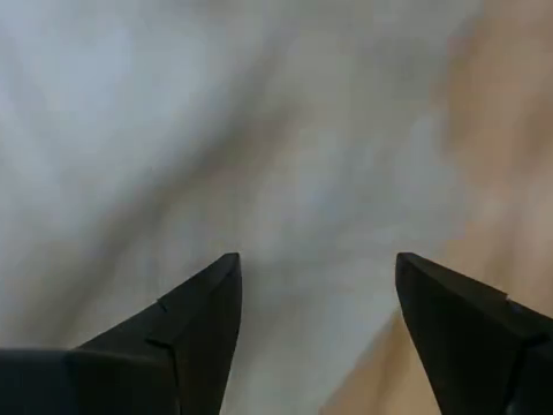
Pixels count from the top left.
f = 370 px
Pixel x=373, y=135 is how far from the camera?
7.7 in
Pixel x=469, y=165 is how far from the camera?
8.4 in
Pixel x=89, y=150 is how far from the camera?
6.1 in
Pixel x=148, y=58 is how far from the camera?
6.5 in
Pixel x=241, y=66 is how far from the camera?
7.0 in
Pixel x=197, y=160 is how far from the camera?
6.6 in
